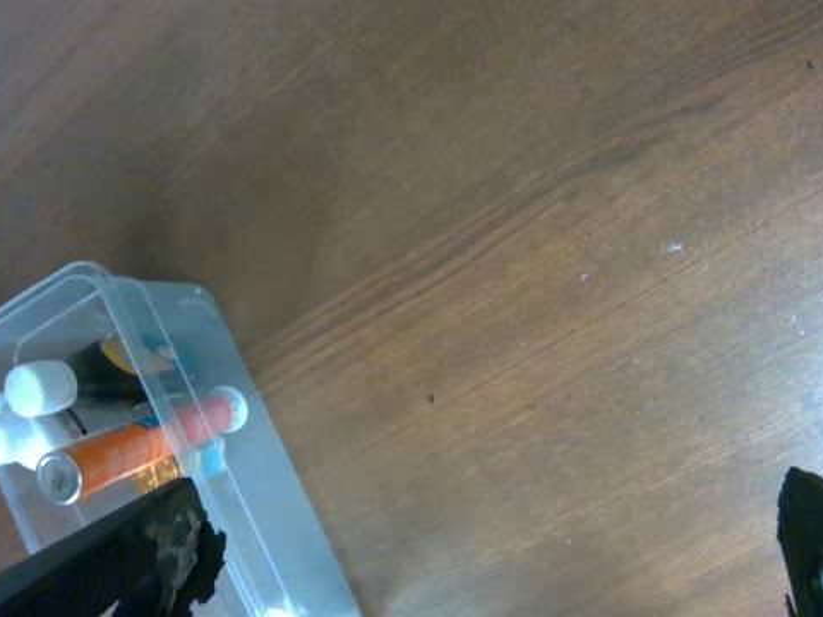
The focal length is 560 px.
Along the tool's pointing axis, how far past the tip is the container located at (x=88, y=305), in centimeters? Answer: 24.1cm
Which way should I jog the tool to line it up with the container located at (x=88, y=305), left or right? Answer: left
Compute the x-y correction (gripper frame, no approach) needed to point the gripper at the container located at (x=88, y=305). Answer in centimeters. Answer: left: 24.1cm, then down: 7.2cm
